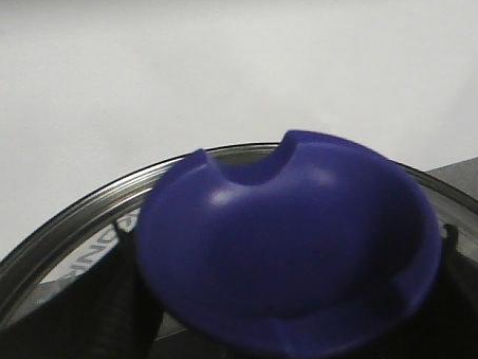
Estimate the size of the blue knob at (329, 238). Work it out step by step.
Physical size ≈ 5.6 cm
Edges: (143, 278), (434, 217)
Size in the image = sqrt((434 - 143)^2 + (278 - 217)^2) = 297 px
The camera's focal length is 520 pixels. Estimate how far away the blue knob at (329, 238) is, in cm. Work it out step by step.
Depth = focal length * physical size / size in the image = 520 * 5.6 / 297 = 9.8 cm
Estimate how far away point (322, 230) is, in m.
0.108
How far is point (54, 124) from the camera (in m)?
0.400
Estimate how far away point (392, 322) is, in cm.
8.8
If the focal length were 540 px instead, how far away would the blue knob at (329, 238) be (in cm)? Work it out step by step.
Depth = focal length * physical size / size in the image = 540 * 5.6 / 297 = 10.2 cm
